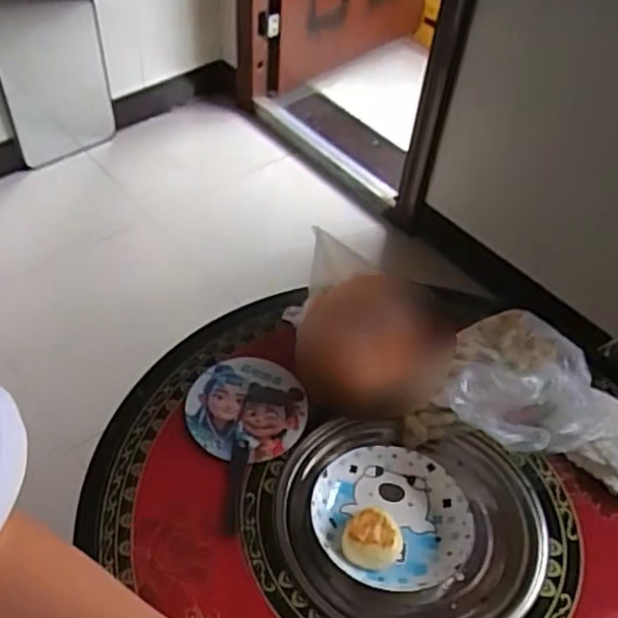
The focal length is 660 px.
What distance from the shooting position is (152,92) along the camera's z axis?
2229 millimetres

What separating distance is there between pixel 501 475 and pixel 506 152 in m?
1.165

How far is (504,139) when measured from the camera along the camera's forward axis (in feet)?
5.820

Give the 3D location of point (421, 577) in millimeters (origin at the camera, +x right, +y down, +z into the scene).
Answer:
(124, 296, 709)

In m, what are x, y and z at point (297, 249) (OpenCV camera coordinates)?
(-0.043, -0.173, 2.076)

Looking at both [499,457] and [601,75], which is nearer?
[499,457]

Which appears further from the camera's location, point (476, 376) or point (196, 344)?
point (196, 344)

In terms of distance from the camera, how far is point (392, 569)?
0.715 m

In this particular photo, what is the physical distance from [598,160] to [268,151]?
1.007 meters

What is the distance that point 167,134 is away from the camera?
233.3cm

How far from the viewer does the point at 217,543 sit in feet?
2.352

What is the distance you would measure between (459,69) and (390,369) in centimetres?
91.3

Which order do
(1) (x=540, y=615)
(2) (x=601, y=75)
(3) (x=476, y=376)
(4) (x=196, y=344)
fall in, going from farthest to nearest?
(2) (x=601, y=75) → (4) (x=196, y=344) → (3) (x=476, y=376) → (1) (x=540, y=615)

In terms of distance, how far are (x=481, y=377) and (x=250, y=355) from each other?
30.6 cm

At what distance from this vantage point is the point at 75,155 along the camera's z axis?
222.5 centimetres

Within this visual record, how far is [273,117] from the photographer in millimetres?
2297

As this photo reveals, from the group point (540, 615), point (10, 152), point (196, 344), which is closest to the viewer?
point (540, 615)

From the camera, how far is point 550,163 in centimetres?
172.8

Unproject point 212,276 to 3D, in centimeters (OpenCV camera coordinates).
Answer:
(-31.6, -9.8, 216.0)

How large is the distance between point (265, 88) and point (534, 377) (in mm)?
1925

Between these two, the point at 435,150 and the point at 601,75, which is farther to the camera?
the point at 435,150

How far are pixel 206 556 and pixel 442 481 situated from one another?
292 millimetres

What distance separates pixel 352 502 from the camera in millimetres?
775
